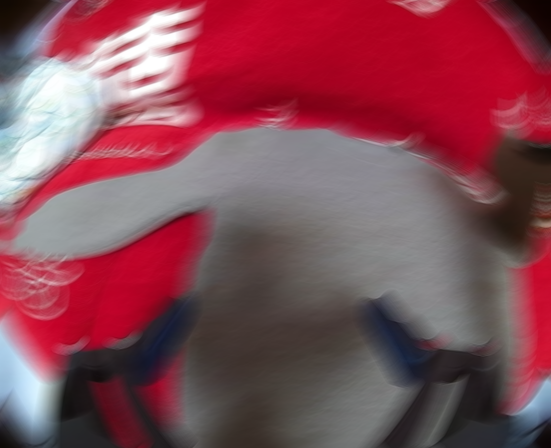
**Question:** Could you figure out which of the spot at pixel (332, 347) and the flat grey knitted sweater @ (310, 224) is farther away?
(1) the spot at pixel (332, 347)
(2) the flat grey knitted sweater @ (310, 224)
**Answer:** (2)

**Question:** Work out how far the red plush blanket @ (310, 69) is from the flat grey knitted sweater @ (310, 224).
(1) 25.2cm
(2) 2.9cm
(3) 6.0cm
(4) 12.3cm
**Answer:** (1)

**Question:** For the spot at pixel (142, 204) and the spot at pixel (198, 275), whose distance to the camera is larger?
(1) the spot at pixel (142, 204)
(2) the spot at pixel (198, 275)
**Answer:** (1)

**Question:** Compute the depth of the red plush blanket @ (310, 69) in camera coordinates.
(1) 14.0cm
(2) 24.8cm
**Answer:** (2)

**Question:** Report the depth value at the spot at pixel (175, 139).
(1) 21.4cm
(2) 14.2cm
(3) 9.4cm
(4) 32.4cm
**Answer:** (4)

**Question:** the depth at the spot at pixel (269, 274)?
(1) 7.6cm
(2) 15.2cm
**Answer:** (2)

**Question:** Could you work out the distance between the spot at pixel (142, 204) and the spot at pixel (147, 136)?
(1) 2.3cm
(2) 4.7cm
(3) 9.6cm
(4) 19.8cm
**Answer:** (4)

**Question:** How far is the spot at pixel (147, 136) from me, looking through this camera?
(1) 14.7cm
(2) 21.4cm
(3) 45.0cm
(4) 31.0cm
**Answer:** (4)

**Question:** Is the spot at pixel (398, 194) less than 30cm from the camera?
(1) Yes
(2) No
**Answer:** (1)

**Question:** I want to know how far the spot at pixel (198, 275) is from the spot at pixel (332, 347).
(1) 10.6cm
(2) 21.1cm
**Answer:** (1)

